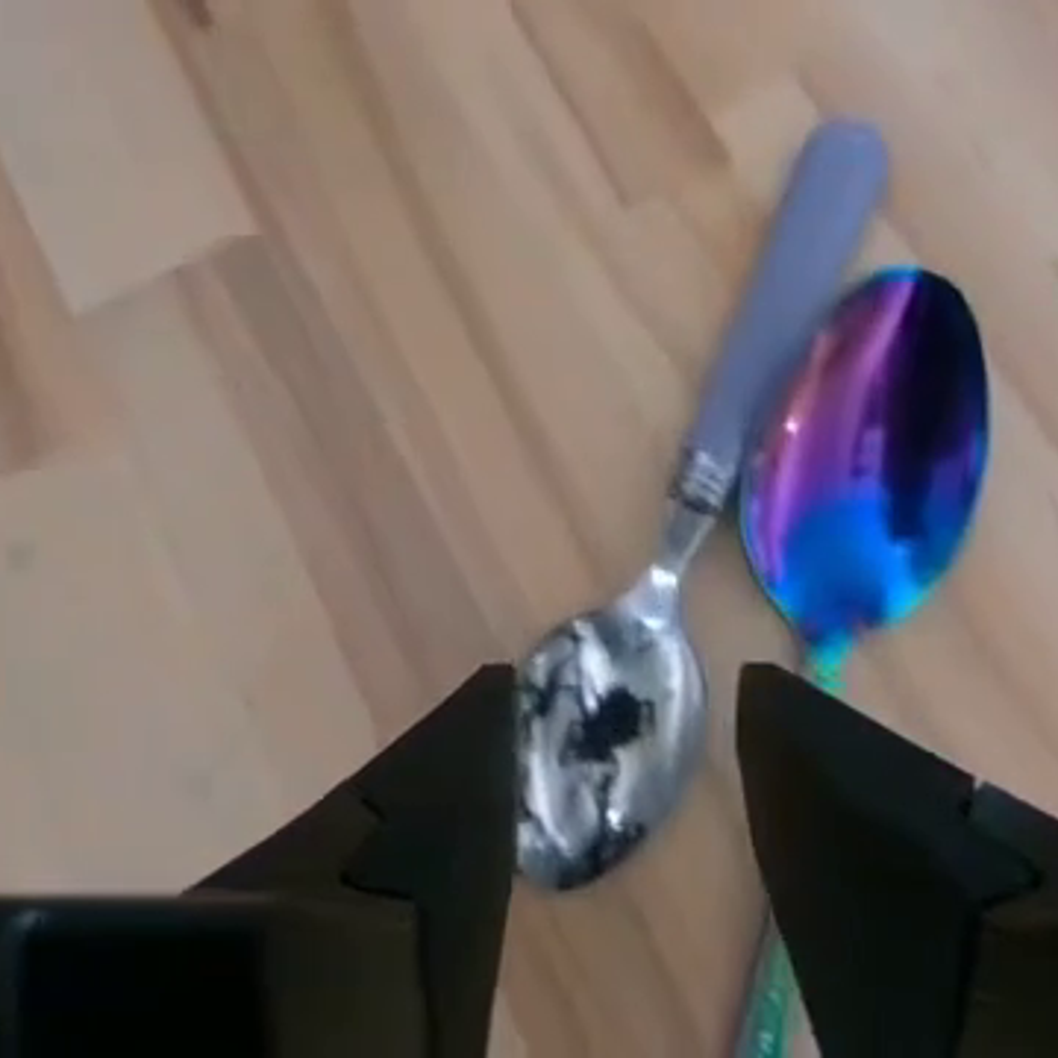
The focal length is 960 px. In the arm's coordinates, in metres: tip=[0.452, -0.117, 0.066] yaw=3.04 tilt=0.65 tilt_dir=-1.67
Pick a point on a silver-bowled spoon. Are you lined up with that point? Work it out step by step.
Silver-bowled spoon: pixel (618, 718)
Spot straight below the gripper: (614, 742)
Offset right in the picture ≈ 0.001 m
Offset up in the picture ≈ 0.004 m
Picture right, in the arm's axes = (cos(yaw), sin(yaw)) = (cos(3.04), sin(3.04)) = (-0.995, 0.101)
Picture up, in the arm's axes = (-sin(yaw), cos(yaw)) = (-0.101, -0.995)
Move = offset right × picture right + offset up × picture up = 0.001 × (-0.995, 0.101) + 0.004 × (-0.101, -0.995) = (-0.001, -0.004) m
New position = tip + move = (0.452, -0.117) + (-0.001, -0.004) = (0.451, -0.121) m
Length of the move = √((-0.001)² + (-0.004)²) = 0.004 m
Lined up (within 0.02 m)? 0.004 < 0.02, so yes
